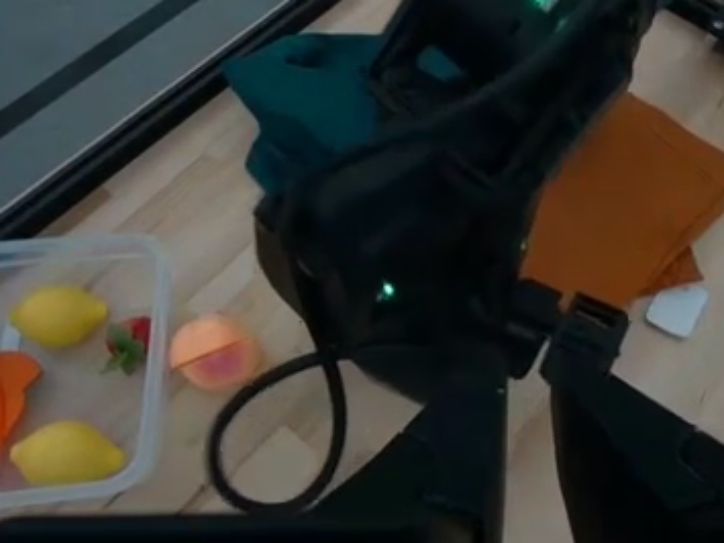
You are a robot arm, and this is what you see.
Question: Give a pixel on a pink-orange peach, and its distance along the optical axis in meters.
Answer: (213, 350), 0.456 m

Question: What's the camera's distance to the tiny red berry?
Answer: approximately 0.495 m

